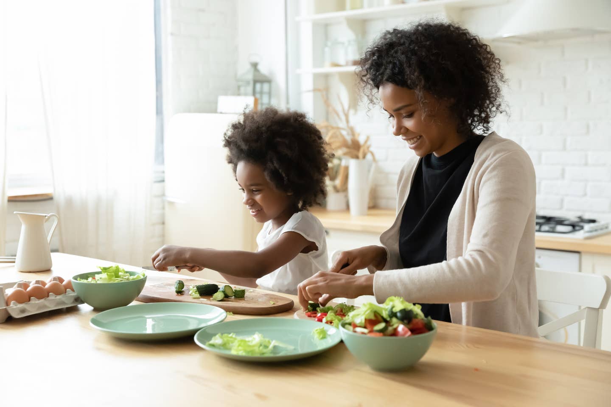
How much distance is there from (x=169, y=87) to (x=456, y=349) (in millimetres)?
2990

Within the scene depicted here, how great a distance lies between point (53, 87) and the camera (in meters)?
3.09

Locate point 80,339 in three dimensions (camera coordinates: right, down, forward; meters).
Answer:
(-0.45, 0.27, 1.24)

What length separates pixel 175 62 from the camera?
376cm

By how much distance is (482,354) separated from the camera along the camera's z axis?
111 centimetres

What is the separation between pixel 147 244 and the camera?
3625 mm

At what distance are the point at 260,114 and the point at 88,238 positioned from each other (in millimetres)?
1693

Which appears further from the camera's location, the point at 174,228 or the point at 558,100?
the point at 174,228

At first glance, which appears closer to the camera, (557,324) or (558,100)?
(557,324)

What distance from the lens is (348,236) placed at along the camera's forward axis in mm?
3240

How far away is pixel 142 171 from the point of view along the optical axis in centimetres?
354

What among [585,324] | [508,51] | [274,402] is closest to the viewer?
[274,402]

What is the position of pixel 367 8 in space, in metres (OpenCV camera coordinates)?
(0.34, -1.09, 3.46)

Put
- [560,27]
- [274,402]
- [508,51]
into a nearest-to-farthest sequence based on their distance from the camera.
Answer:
[274,402], [560,27], [508,51]

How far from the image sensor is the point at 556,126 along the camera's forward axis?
308 cm

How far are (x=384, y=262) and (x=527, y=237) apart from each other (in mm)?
404

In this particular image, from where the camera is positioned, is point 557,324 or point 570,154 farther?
point 570,154

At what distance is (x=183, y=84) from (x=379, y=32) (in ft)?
3.99

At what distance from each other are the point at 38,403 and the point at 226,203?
2436mm

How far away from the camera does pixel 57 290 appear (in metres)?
1.46

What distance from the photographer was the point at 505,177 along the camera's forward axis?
1396 mm

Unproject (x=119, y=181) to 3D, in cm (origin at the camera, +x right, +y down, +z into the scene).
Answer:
(-103, -12, 344)

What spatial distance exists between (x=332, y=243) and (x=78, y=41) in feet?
5.51
